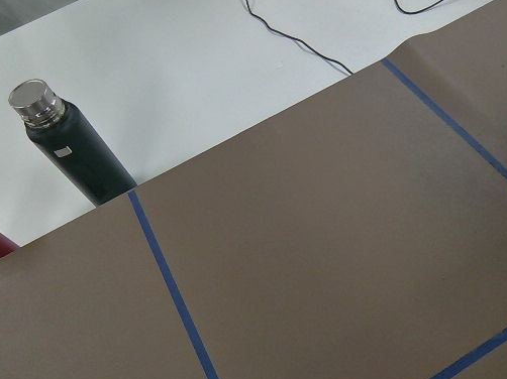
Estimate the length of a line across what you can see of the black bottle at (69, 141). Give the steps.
True size ≈ 6.6 cm
Edges: (50, 159), (89, 124)
Size in the image = √((89 - 50)² + (159 - 124)²) = 52 px
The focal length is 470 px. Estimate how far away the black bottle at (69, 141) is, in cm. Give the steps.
Distance from the camera = focal length × true size / size in the image = 470 × 6.6 / 52 = 59.7 cm
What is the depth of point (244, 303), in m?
0.519
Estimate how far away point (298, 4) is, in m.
0.949
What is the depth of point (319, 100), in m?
0.659
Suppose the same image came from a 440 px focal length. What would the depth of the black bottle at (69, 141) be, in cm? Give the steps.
Distance from the camera = focal length × true size / size in the image = 440 × 6.6 / 52 = 55.8 cm
